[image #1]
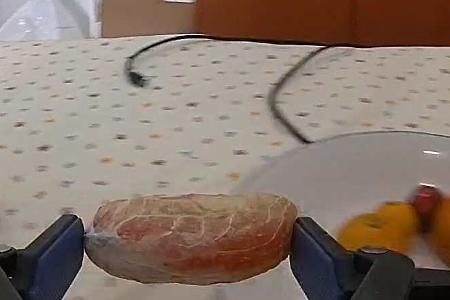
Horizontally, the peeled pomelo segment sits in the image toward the left.
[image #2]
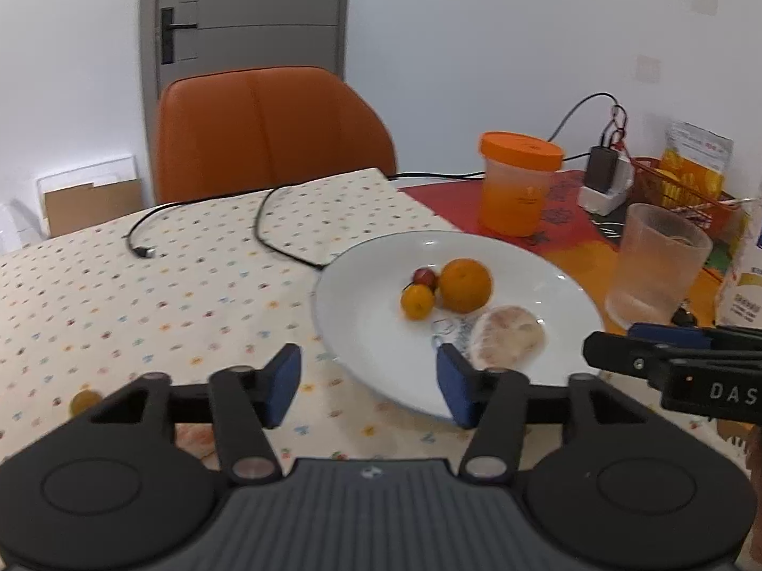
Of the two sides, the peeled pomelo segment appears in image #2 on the right.
